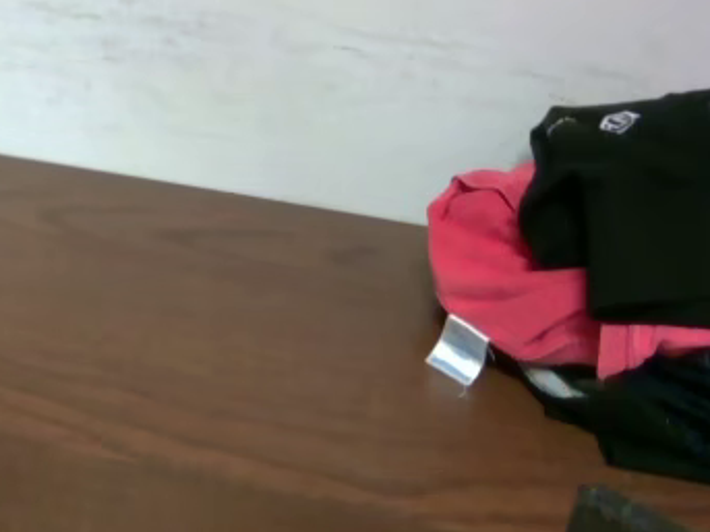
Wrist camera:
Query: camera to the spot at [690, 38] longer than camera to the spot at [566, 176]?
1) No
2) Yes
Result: 2
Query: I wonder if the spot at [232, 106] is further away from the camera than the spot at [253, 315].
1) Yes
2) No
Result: 1
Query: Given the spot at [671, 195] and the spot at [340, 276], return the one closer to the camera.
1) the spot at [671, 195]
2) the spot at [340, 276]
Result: 1
